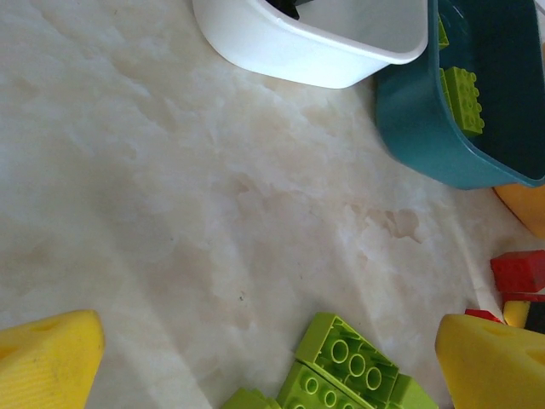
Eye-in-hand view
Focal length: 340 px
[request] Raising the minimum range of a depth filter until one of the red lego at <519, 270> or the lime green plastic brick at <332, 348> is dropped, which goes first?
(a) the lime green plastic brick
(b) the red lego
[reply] a
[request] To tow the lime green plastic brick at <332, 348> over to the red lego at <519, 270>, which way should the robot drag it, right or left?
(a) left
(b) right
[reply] b
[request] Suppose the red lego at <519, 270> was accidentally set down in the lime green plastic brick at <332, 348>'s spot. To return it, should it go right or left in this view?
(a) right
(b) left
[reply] a
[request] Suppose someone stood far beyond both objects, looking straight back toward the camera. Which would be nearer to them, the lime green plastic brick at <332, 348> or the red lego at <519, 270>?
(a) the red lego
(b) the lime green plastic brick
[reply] a
